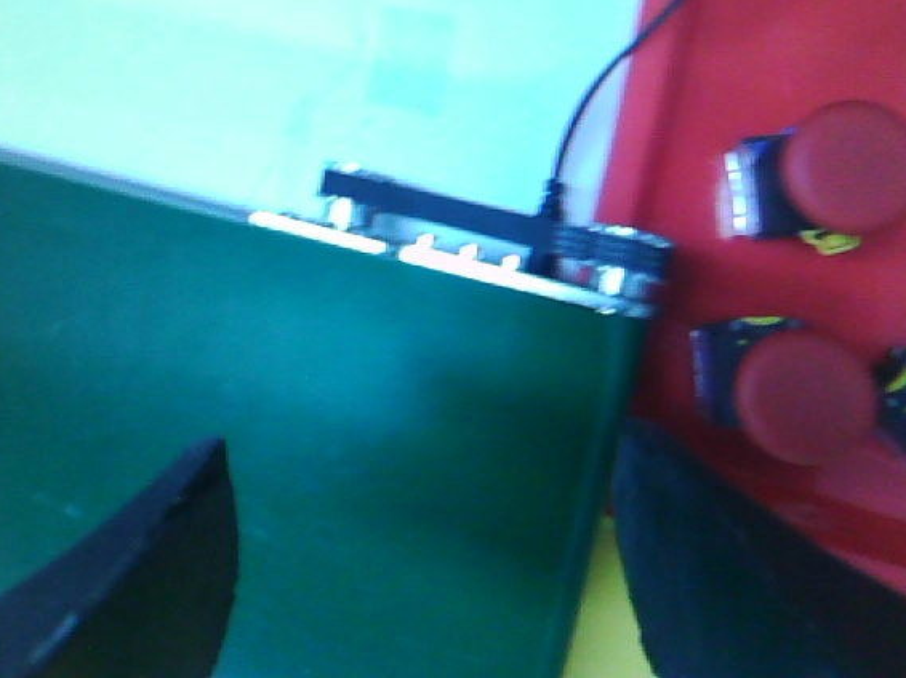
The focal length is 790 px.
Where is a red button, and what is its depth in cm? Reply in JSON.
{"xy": [802, 389], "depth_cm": 22.7}
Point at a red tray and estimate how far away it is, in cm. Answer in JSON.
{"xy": [813, 15], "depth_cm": 29.5}
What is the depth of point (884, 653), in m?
0.061
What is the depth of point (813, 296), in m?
0.297
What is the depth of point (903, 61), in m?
0.292
